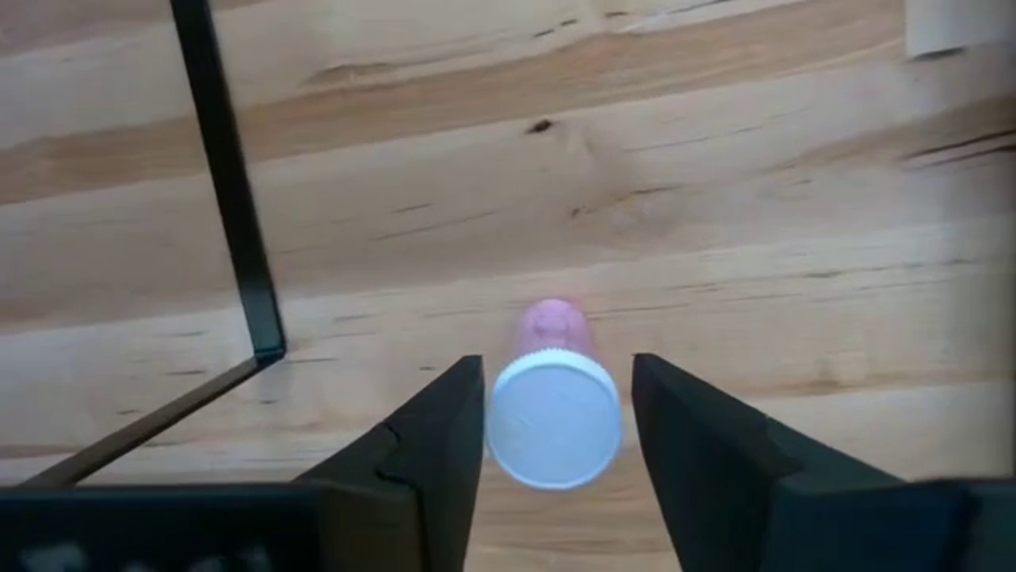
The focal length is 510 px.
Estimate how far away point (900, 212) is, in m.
0.143
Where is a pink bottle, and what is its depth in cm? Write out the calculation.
Pixel: (556, 402)
Edge pixels: (492, 394), (618, 394)
Span in the image = 618 - 492 = 126 px
Actual span ~ 2.2 cm
Depth = focal length * actual span / span in the image = 510 * 2.2 / 126 = 8.9 cm
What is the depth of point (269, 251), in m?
0.167
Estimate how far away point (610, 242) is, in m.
0.154
